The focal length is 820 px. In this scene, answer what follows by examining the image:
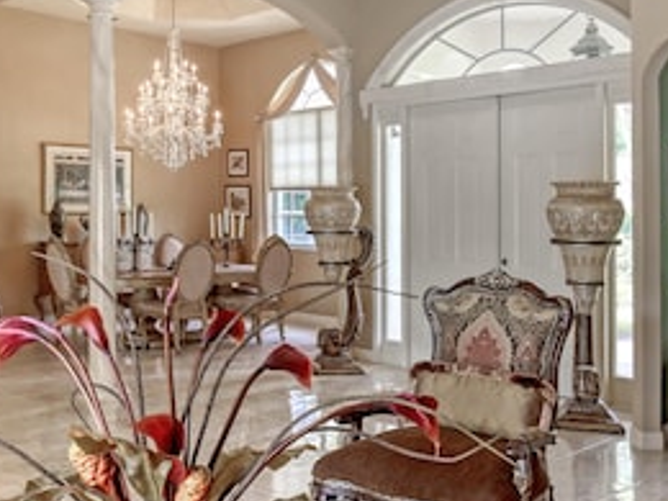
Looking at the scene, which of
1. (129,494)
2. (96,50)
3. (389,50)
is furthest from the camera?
(389,50)

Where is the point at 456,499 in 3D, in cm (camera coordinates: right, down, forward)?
(39, 79, 260)

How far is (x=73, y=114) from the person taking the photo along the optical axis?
31.3 feet

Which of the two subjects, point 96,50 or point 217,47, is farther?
point 217,47

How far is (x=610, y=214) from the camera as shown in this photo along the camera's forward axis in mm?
4786

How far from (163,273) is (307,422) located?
22.2 feet

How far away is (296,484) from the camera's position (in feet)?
13.5

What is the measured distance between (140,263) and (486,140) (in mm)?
4017

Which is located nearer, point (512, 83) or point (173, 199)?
point (512, 83)

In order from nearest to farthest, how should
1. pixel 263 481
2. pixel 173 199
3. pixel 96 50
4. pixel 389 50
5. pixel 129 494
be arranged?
pixel 129 494, pixel 263 481, pixel 96 50, pixel 389 50, pixel 173 199

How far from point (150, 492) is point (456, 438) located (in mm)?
1668

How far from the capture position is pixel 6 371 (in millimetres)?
6971

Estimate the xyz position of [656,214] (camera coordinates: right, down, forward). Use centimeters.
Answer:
(185, -21, 470)

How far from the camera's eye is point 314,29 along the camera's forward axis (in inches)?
277

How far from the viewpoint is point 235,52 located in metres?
10.8

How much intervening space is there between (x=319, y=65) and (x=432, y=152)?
11.5 feet

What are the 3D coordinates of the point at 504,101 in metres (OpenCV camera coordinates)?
(1.28, -1.12, 6.16)

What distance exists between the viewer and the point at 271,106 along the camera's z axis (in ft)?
33.7

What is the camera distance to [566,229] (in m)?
4.88

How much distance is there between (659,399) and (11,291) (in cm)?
695

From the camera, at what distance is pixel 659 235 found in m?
4.71

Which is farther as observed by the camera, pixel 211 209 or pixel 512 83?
pixel 211 209

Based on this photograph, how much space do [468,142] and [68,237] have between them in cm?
482
